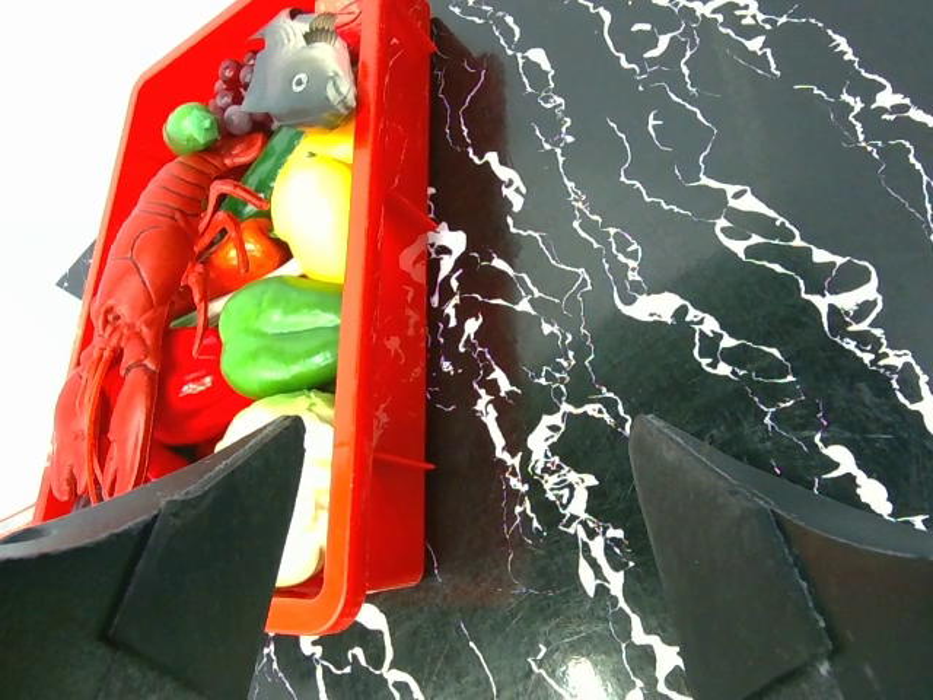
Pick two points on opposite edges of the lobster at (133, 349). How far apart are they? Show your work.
Real span ≈ 28.1 cm
Endpoints: (59, 499), (238, 137)
Span in the image = √((238 − 59)² + (499 − 137)²) = 404 px
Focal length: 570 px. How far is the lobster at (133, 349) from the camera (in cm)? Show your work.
Depth = focal length × real span / span in the image = 570 × 28.1 / 404 = 39.6 cm
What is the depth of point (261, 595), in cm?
12.0
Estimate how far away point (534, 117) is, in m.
0.344
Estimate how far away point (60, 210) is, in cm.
62.0
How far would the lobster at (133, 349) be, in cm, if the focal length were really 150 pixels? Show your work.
Depth = focal length × real span / span in the image = 150 × 28.1 / 404 = 10.4 cm
